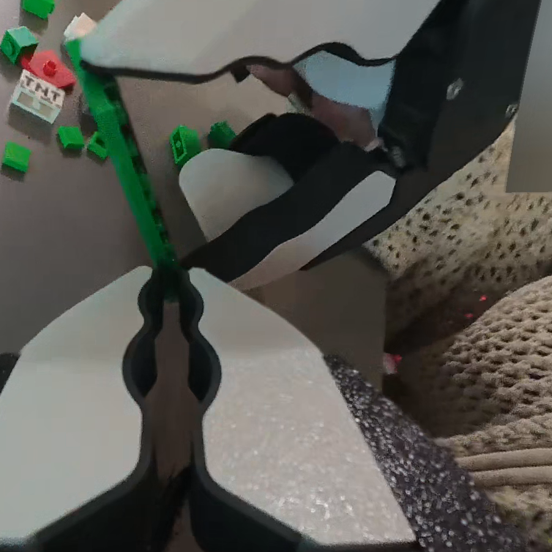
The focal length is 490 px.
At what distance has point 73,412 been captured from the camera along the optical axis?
0.246 feet

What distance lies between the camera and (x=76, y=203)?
0.545ft

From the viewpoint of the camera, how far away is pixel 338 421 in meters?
0.08

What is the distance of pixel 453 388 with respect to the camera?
0.936ft

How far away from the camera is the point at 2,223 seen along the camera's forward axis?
0.14 m

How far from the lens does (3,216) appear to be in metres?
0.14

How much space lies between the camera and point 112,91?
0.10 metres

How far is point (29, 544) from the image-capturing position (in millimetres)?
55

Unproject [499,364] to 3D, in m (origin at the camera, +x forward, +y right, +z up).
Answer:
(0.267, 0.103, -0.045)

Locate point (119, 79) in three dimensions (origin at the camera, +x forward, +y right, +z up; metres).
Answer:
(0.216, -0.072, 0.087)

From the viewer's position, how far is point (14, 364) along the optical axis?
8.3cm
